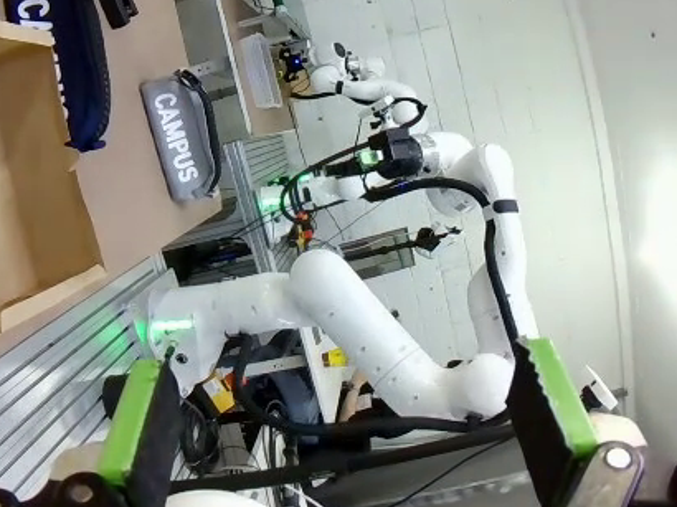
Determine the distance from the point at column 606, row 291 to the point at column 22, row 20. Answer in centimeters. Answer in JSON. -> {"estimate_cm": 362.7}
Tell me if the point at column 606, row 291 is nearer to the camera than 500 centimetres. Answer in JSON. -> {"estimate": true}
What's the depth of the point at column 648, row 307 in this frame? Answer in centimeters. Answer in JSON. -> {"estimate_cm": 314.3}
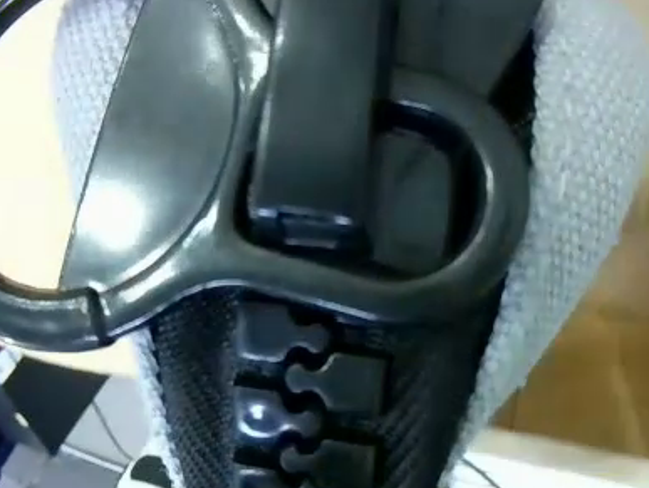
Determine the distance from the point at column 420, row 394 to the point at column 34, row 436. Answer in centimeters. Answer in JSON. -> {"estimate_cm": 208.0}
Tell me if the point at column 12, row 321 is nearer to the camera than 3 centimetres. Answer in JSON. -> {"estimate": false}
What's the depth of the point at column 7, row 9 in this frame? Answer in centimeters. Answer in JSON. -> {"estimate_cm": 6.6}
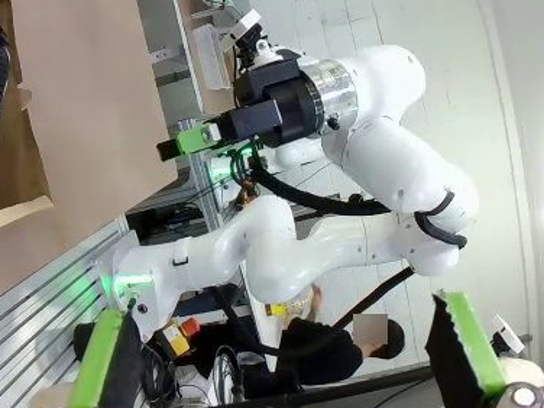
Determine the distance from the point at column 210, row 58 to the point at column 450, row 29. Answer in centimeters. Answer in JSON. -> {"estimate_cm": 178.3}
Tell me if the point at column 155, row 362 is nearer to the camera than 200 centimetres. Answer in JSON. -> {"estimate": true}
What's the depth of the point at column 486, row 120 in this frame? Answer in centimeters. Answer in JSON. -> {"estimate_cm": 327.7}
